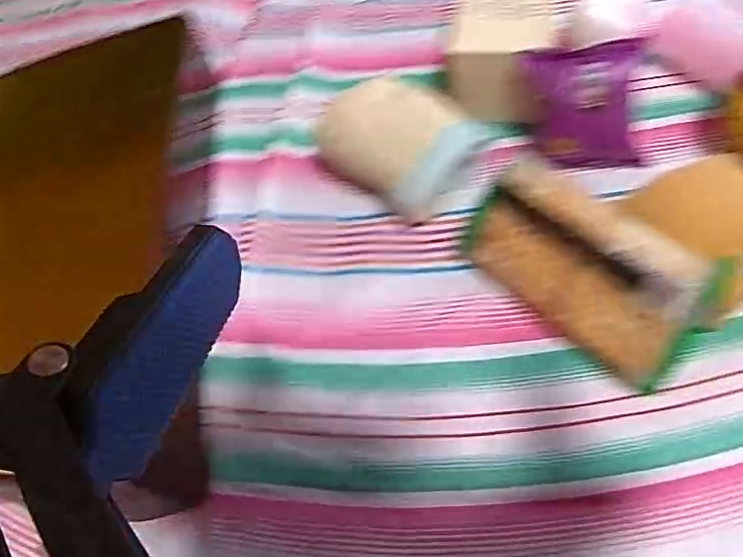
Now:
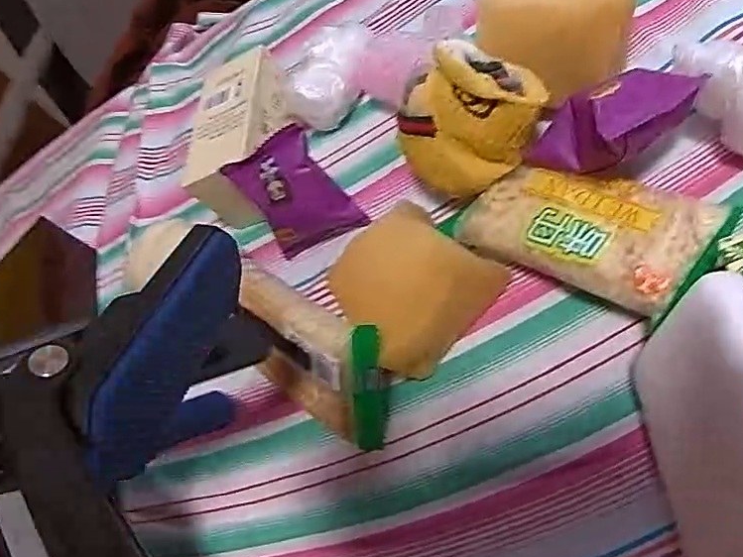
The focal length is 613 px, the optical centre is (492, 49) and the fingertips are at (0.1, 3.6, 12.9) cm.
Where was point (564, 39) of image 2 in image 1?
out of view
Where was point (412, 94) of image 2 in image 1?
out of view
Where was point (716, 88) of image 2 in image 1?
out of view
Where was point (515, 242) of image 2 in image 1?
out of view
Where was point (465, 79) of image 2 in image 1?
out of view
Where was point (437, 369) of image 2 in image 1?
[734, 320]
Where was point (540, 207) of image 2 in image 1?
out of view
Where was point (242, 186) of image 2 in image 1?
[537, 79]
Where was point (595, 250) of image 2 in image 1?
out of view
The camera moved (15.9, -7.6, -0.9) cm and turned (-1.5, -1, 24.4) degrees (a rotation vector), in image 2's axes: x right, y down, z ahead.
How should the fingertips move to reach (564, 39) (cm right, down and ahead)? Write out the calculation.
Match in image 1: out of view, so can't triangulate
Estimated depth ≈ 26.8 cm
Right of the camera = (x - centre x) · depth / focal length = (564 - 492) · 26.8 / 613 = 3.1 cm
Down from the camera = (y - centre y) · depth / focal length = (39 - 49) · 26.8 / 613 = -0.4 cm
From the fingertips = (right, down, depth) - fingertips = (3.1, -0.4, 26.8) - (0.1, 3.6, 12.9) = (3.0, -4.0, 13.9) cm
Is that point where the fingertips would close? no
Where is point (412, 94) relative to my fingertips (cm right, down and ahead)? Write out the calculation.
Match in image 1: out of view, so can't triangulate
Estimated depth ≈ 27.1 cm
Right of the camera = (x - centre x) · depth / focal length = (412 - 492) · 27.1 / 613 = -3.5 cm
Down from the camera = (y - centre y) · depth / focal length = (94 - 49) · 27.1 / 613 = 2.0 cm
From the fingertips = (right, down, depth) - fingertips = (-3.5, 2.0, 27.1) - (0.1, 3.6, 12.9) = (-3.6, -1.6, 14.2) cm
Is that point where the fingertips would close? no
